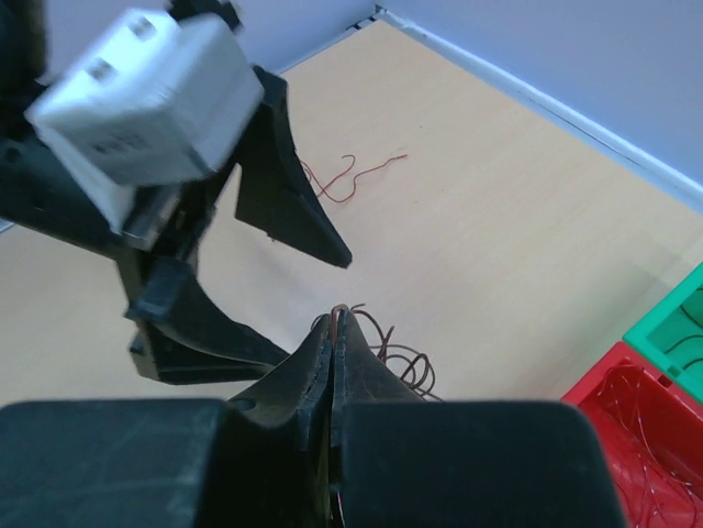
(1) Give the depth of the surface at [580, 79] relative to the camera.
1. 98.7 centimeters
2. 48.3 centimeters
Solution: 2. 48.3 centimeters
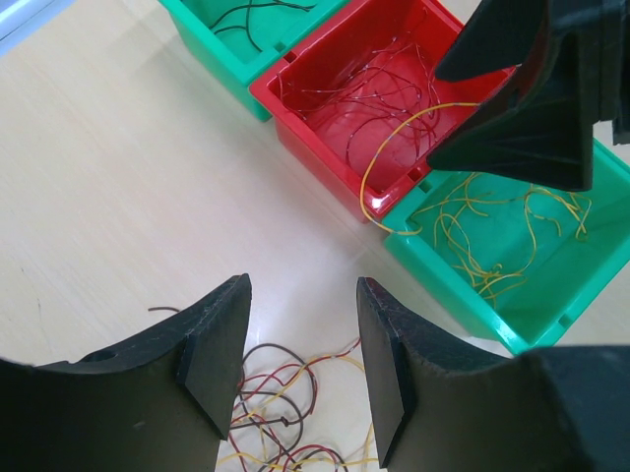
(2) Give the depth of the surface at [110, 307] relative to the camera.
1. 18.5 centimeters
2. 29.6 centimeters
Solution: 2. 29.6 centimeters
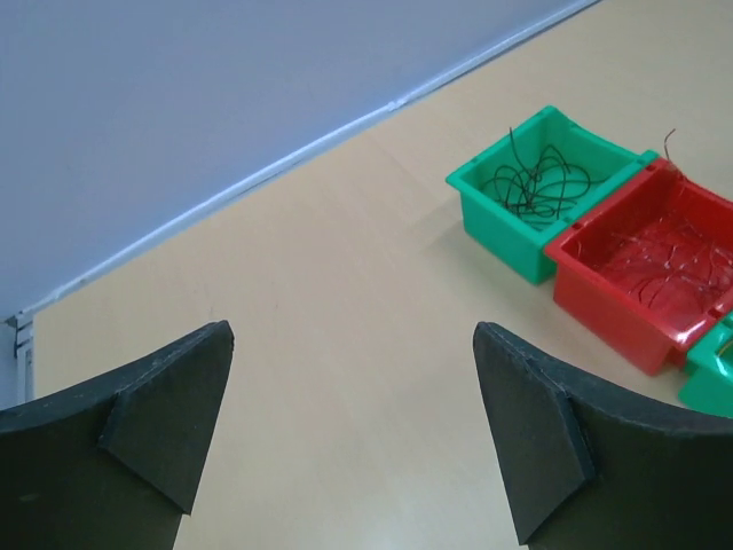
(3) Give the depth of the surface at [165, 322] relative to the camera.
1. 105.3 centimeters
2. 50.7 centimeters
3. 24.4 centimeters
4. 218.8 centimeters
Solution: 2. 50.7 centimeters
